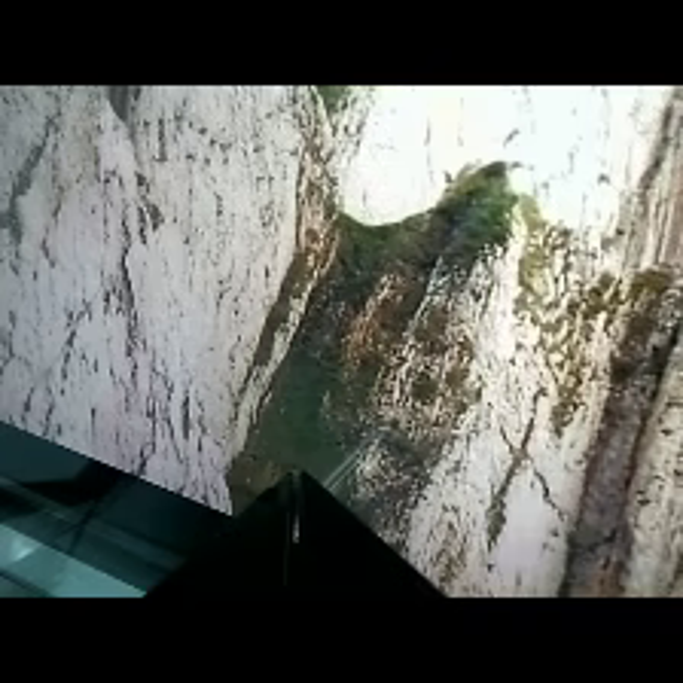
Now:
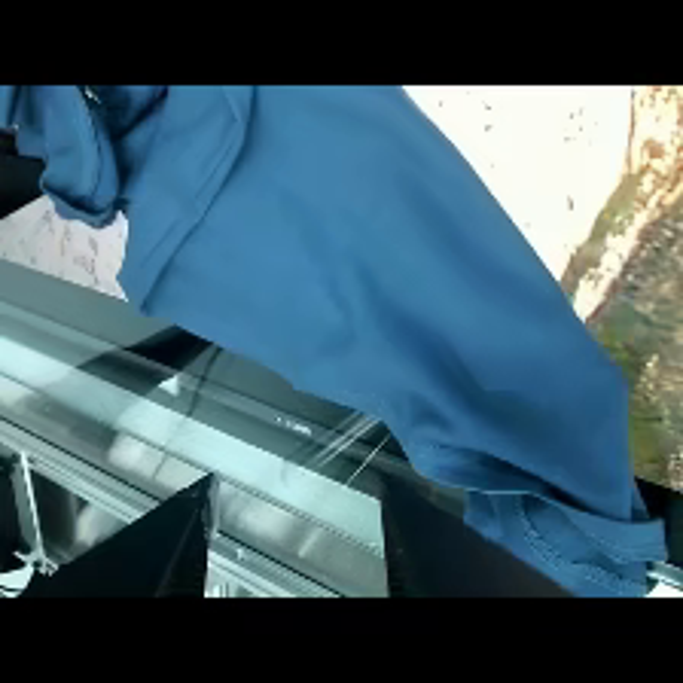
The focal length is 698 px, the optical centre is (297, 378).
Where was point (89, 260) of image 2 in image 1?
out of view
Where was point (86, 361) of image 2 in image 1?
out of view
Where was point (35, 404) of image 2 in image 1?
out of view
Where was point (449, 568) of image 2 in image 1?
on the gripper
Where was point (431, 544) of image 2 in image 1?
on the gripper
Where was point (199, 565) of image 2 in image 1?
on the gripper
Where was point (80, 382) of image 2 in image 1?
out of view
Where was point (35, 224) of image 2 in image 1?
out of view
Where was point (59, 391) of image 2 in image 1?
out of view
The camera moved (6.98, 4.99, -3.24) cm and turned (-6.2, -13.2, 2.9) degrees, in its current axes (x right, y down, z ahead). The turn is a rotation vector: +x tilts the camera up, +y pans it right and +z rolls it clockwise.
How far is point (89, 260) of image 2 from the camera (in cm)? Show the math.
Match in image 1: out of view, so can't triangulate
Depth ≈ 56.8 cm
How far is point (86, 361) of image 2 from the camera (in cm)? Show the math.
Match in image 1: out of view, so can't triangulate
Depth ≈ 60.4 cm
